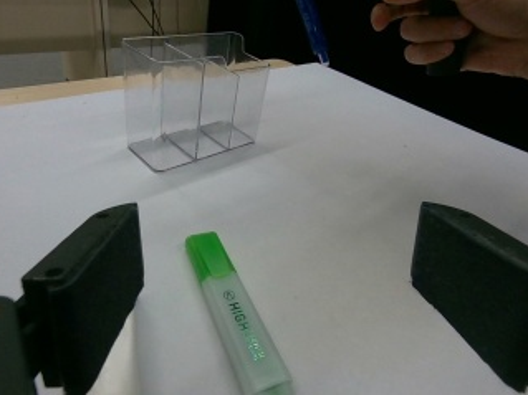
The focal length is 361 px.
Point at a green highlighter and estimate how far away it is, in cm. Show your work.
Location: (235, 321)
Endpoints: (216, 324), (256, 309)
Span in the image = √((256 − 216)² + (324 − 309)²) = 43 px
Physical span ≈ 2.5 cm
Depth = focal length × physical span ÷ span in the image = 361 × 2.5 ÷ 43 = 21.0 cm
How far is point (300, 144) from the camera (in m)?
0.416
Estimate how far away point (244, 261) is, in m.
0.258
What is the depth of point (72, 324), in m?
0.063
